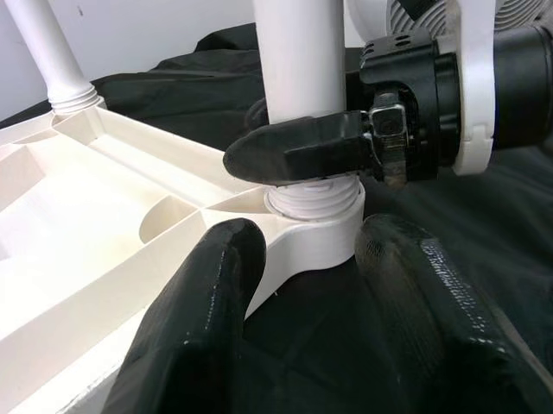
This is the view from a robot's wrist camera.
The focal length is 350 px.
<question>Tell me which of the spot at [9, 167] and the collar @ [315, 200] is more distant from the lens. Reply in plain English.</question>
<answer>That's the spot at [9, 167].</answer>
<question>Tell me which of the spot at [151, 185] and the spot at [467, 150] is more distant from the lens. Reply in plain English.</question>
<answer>That's the spot at [151, 185].</answer>
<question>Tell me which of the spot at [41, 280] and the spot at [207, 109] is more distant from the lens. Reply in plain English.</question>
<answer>That's the spot at [207, 109].</answer>
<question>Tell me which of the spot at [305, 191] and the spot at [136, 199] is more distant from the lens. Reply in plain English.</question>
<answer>That's the spot at [136, 199].</answer>
